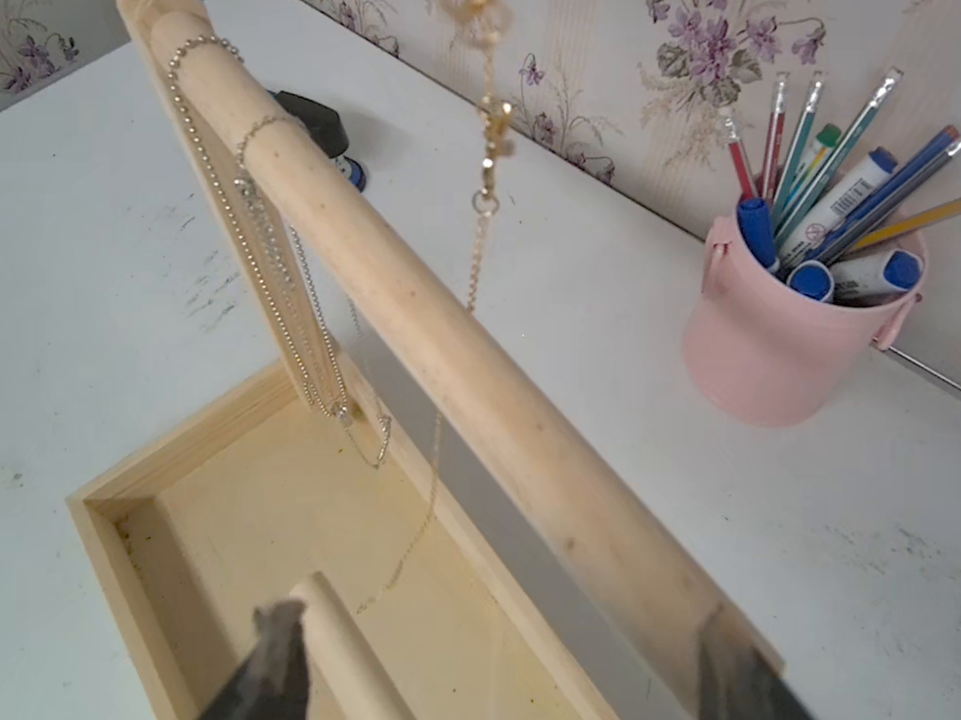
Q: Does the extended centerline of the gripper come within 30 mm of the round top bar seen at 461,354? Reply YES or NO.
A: YES
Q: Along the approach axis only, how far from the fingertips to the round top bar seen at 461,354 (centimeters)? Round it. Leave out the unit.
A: 5
